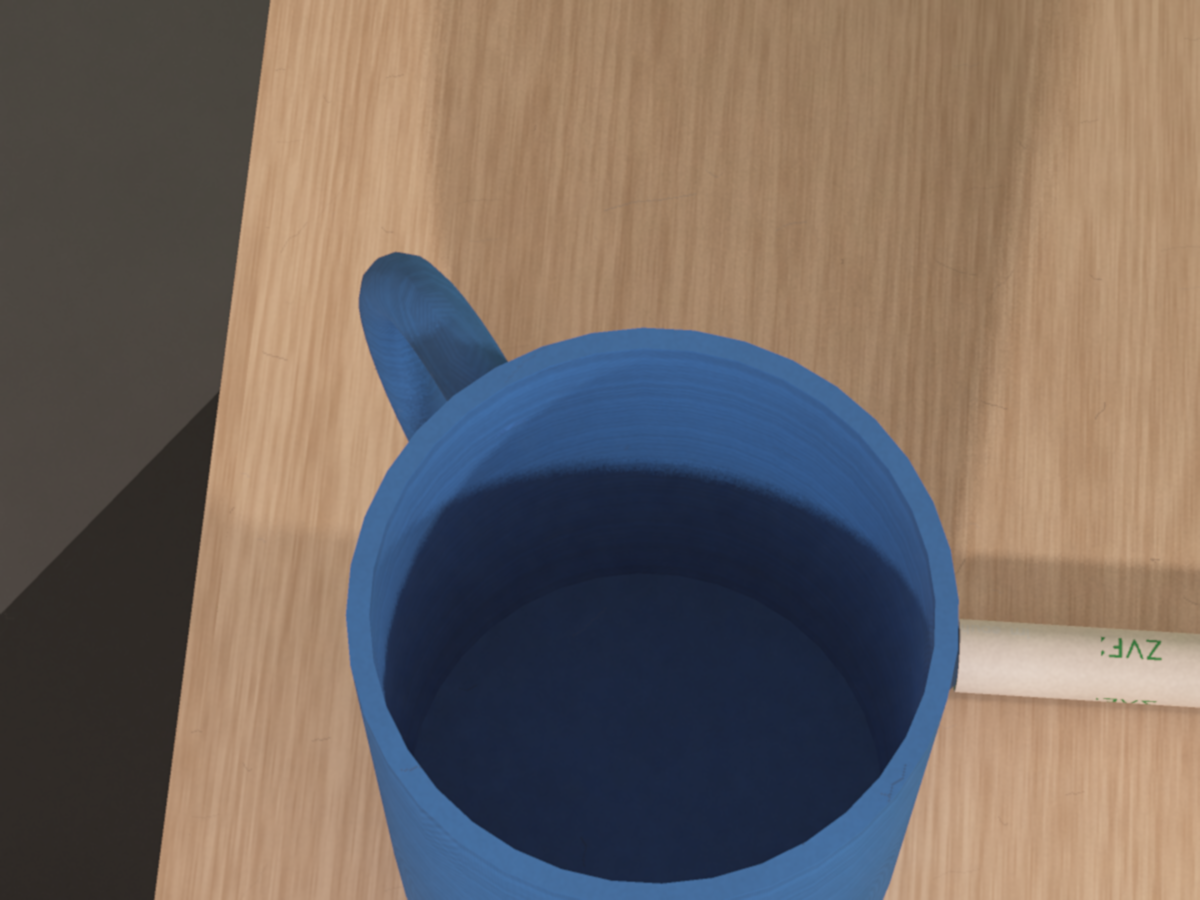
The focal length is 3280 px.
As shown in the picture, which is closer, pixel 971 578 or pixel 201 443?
pixel 971 578

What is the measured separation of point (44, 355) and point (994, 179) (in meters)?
0.336

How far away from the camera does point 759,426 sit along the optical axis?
1.473 ft

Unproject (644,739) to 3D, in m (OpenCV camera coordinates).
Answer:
(0.007, 0.044, 0.504)

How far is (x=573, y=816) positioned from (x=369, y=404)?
0.254 ft

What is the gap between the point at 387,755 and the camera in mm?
412

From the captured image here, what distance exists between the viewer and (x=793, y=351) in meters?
0.532

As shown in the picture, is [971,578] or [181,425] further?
[181,425]

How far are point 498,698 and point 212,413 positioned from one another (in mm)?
312

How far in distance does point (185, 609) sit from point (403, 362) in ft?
1.027

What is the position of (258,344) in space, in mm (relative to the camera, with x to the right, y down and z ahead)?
(-56, -17, 533)

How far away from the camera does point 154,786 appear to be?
769 millimetres

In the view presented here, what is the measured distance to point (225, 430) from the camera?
20.77 inches

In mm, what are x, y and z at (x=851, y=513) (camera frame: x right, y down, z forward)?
(35, 9, 452)

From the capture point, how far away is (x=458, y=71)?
55.2 cm

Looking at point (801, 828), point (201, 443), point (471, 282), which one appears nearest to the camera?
point (801, 828)

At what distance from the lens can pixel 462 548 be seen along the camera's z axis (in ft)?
1.541

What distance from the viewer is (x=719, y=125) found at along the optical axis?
0.548m

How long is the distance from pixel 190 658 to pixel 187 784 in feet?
0.067

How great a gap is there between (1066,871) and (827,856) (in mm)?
103

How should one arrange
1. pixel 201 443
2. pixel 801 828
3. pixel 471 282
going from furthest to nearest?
pixel 201 443 > pixel 471 282 > pixel 801 828

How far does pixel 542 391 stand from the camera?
17.27 inches
